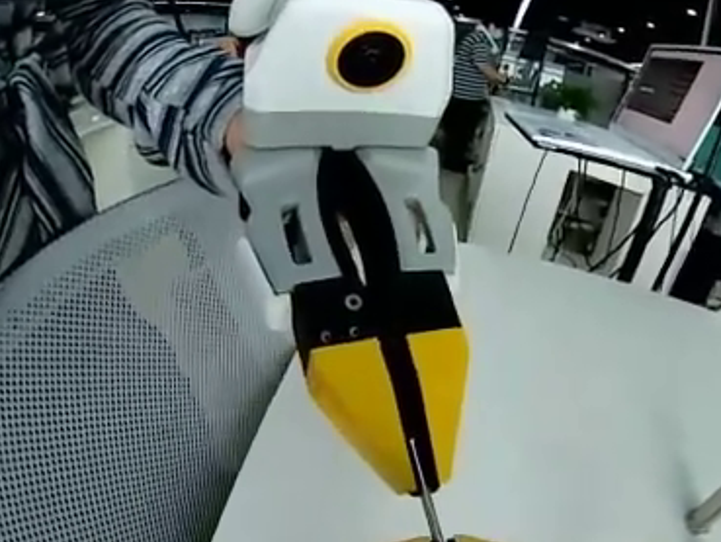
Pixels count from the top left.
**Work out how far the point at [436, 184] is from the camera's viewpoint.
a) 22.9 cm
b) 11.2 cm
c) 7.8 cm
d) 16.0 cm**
d

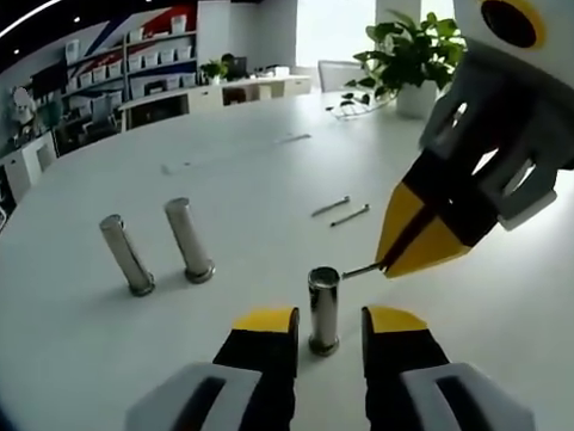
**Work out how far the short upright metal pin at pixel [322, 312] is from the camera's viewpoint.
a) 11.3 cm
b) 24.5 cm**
a

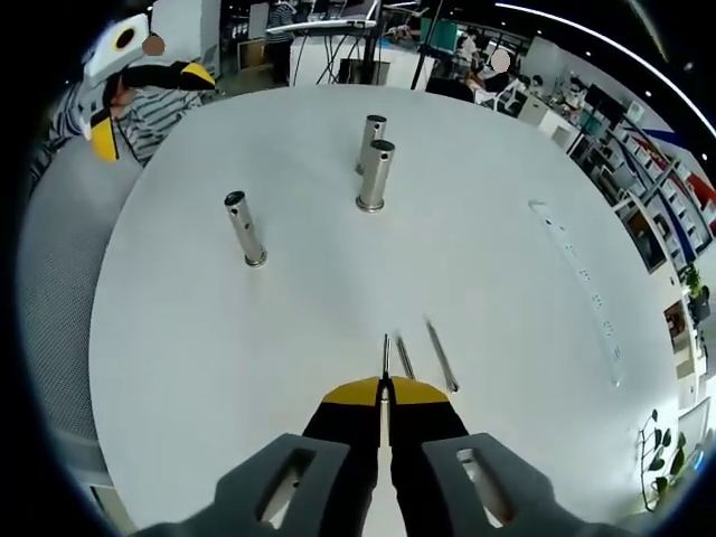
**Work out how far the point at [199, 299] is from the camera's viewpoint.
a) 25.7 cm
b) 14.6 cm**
b

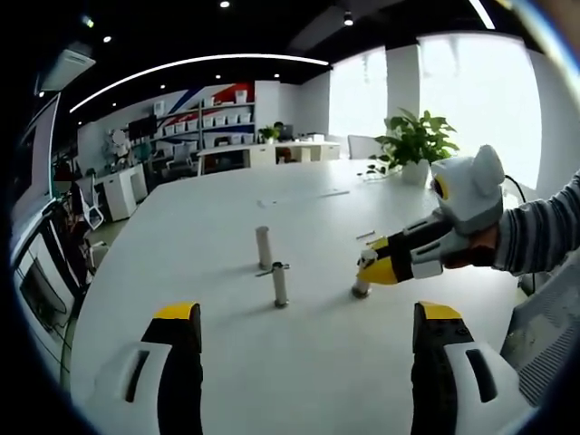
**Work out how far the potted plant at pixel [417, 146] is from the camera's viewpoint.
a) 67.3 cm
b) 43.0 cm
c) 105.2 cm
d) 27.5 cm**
a

